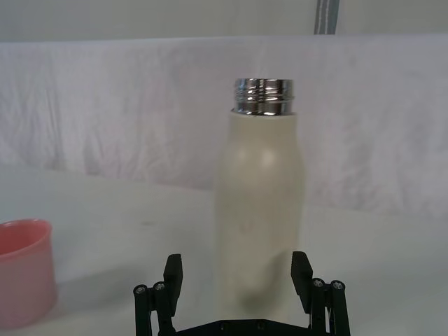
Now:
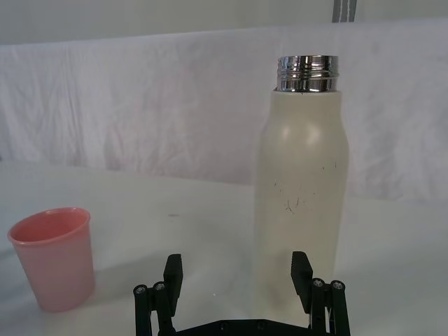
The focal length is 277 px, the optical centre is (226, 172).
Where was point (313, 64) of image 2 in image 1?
[267, 88]
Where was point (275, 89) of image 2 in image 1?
[232, 110]
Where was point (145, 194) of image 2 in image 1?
[121, 201]
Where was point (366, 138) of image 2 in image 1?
[343, 148]
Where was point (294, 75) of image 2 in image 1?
[249, 98]
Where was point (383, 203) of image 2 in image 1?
[356, 214]
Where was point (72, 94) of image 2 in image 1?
[51, 96]
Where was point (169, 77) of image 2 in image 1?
[149, 82]
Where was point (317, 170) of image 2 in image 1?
[271, 192]
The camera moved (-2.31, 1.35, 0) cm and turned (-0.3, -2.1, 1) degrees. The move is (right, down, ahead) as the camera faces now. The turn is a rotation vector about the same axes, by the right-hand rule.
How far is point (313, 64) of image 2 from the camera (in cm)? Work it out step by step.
Same point in image 1: (267, 88)
Lens distortion: small
Corrected for the turn = (267, 88) rotated by (0.3, 2.1, -1) degrees = (276, 85)
Disparity in x = 276 - 313 = -37 px
Pixels from centre = 276 - 226 = 50 px
Depth = (focal length * move right - pixels from centre * move ahead) / disparity = (277 * (-2.31) - 50 * 0) / (-37) = (-639.87 - 0) / (-37) = -639.87 / (-37) = 17.3 cm
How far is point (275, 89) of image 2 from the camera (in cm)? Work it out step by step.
Same point in image 1: (232, 110)
Lens distortion: small
Corrected for the turn = (232, 110) rotated by (0.3, 2.1, -1) degrees = (241, 108)
Disparity in x = 241 - 275 = -34 px
Pixels from centre = 241 - 226 = 15 px
Depth = (focal length * move right - pixels from centre * move ahead) / disparity = (277 * (-2.31) - 15 * 0) / (-34) = (-639.87 - 0) / (-34) = -639.87 / (-34) = 18.8 cm
